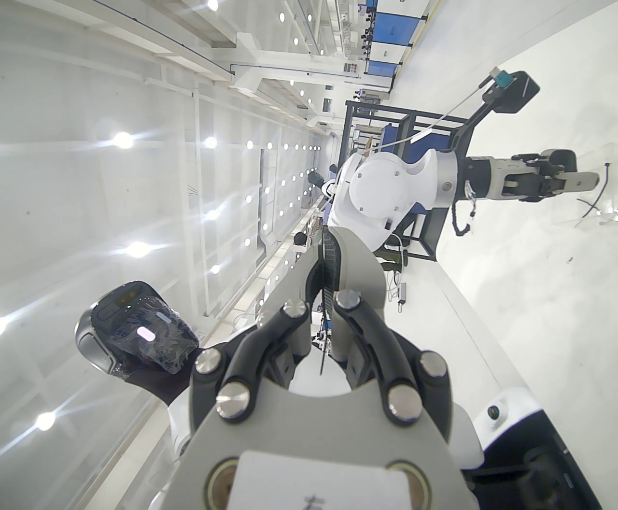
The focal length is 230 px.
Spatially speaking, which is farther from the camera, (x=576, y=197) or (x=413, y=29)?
(x=413, y=29)

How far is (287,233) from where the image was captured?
782.2 cm

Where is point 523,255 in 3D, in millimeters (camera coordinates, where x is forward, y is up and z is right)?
(428, -23, 388)

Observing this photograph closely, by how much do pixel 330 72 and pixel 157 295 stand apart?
19.387 feet

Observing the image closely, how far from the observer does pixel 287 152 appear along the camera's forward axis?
23.963ft

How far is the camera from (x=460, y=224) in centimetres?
67.9

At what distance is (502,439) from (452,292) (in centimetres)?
130.4

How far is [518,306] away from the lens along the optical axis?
1.360ft

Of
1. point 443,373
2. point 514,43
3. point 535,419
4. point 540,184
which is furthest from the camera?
point 514,43

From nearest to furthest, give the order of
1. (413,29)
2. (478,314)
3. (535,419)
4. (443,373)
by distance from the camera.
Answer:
(443,373) < (478,314) < (535,419) < (413,29)

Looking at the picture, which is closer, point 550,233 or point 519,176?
point 519,176

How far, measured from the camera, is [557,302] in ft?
1.10

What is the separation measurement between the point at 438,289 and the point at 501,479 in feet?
5.32

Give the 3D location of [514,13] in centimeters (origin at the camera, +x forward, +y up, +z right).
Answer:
(162.0, 179.7, 152.8)

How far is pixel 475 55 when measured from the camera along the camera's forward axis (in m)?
2.15

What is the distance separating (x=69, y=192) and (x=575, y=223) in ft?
15.50

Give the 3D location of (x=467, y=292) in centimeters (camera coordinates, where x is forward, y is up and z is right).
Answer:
(58.1, -12.4, 38.0)

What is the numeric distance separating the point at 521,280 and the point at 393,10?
18.820 ft

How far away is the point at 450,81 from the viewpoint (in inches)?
104.47

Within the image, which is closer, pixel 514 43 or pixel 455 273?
pixel 455 273

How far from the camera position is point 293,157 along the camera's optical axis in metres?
7.38

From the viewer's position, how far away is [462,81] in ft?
7.58

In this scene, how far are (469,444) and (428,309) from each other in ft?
6.43
